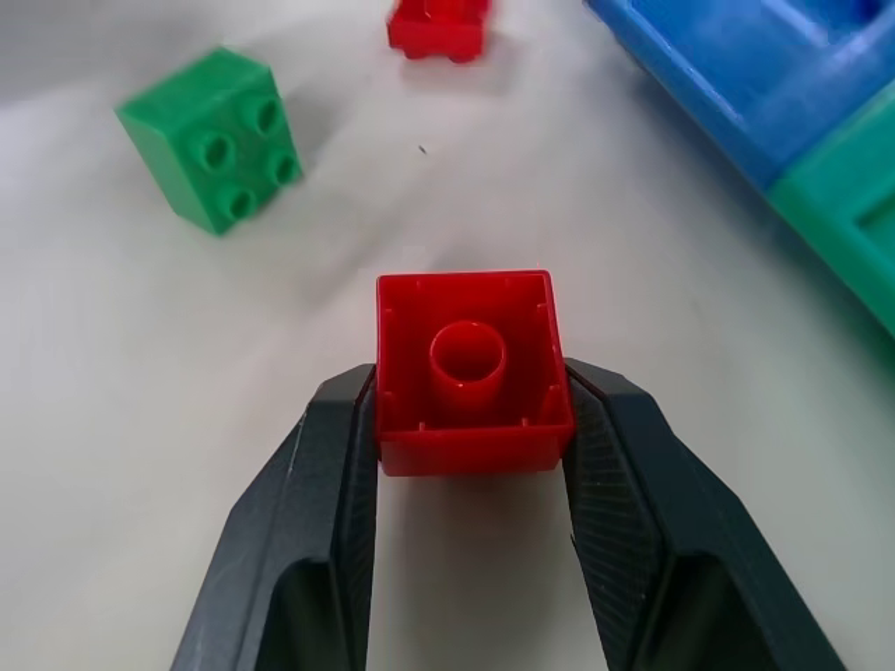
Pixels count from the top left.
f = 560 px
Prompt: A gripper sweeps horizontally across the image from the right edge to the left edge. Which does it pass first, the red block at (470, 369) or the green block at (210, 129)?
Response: the red block

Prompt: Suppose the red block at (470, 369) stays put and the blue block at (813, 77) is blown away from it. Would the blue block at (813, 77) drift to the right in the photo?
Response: yes

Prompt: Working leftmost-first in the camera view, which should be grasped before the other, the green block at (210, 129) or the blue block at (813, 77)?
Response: the green block

